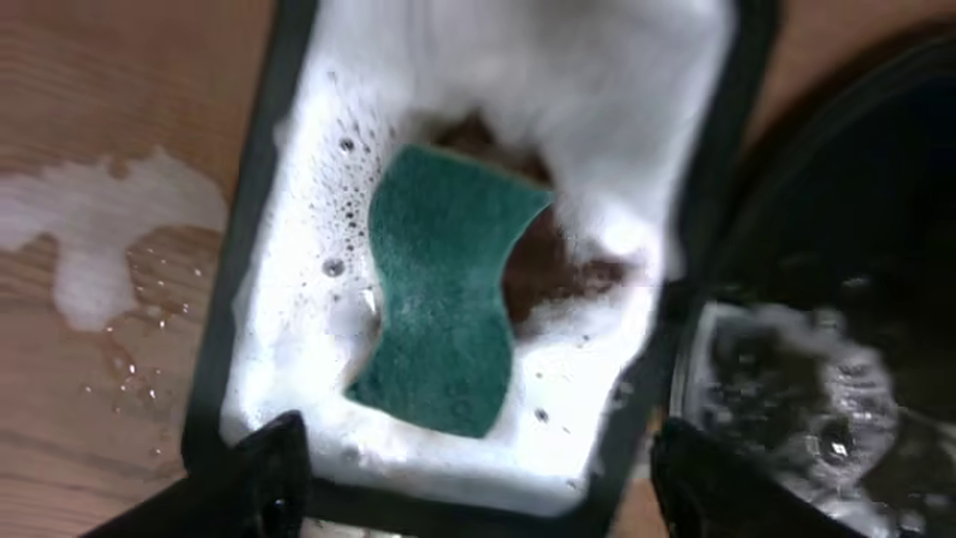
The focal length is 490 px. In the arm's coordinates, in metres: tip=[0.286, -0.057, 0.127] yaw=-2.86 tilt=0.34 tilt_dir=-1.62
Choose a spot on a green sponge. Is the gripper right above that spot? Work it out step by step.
Green sponge: at (441, 292)
Spot straight below the gripper: (450, 313)
Error right in the picture ≈ -0.004 m
Error up in the picture ≈ 0.009 m
Picture right, in the arm's axes = (cos(yaw), sin(yaw)) = (cos(-2.86), sin(-2.86)) = (-0.961, -0.278)
Picture up, in the arm's axes = (-sin(yaw), cos(yaw)) = (0.278, -0.961)
Move = error right * picture right + error up * picture up = -0.004 * (-0.961, -0.278) + 0.009 * (0.278, -0.961) = (0.006, -0.008) m
Goal = tip + move = (0.286, -0.057) + (0.006, -0.008) = (0.292, -0.065) m
Distance to move = sqrt(0.006^2 + (-0.008)^2) = 0.010 m
Lined up (within 0.02 m)? 0.010 < 0.02, so yes
